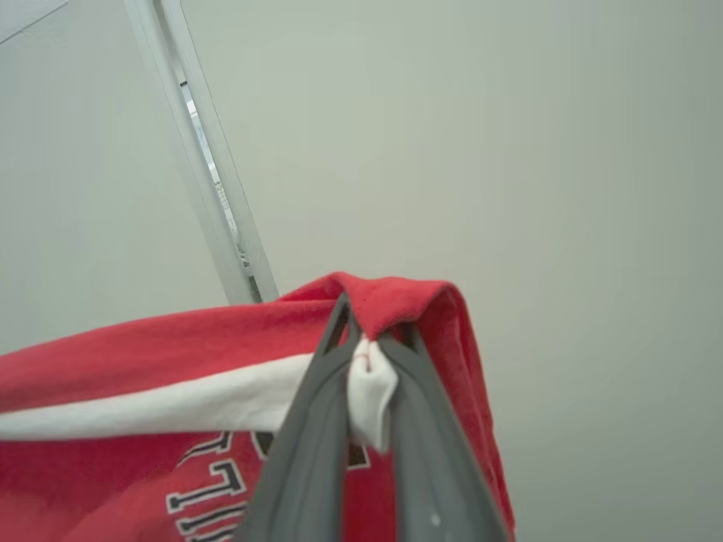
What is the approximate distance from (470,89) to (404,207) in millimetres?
181

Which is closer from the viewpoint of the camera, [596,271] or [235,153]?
[596,271]

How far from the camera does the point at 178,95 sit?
0.555 m

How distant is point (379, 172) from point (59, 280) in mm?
578

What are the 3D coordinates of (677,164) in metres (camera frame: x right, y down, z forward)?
(0.412, -0.139, 0.477)

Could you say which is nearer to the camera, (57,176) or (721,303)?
(721,303)

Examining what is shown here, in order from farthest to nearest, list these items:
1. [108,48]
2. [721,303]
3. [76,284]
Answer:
[76,284]
[108,48]
[721,303]

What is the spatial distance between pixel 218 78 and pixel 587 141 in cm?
52.9

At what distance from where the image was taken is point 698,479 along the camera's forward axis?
50.6 cm

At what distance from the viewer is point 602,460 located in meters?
0.522

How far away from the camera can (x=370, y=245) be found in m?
0.540

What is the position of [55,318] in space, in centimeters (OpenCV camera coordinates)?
(-53.8, 8.3, 63.2)

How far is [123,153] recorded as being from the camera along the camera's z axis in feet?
1.920

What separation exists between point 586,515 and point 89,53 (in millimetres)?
1043

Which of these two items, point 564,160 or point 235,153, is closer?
point 564,160

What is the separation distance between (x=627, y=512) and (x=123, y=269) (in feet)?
2.808

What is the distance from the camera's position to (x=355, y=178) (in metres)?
0.534

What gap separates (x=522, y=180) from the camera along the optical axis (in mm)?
505

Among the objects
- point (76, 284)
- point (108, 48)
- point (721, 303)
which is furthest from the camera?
point (76, 284)

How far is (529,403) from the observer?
0.529m

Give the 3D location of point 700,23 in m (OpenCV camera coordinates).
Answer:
(0.436, -0.318, 0.456)

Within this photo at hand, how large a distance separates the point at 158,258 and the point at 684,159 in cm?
76.8

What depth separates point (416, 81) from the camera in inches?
20.04
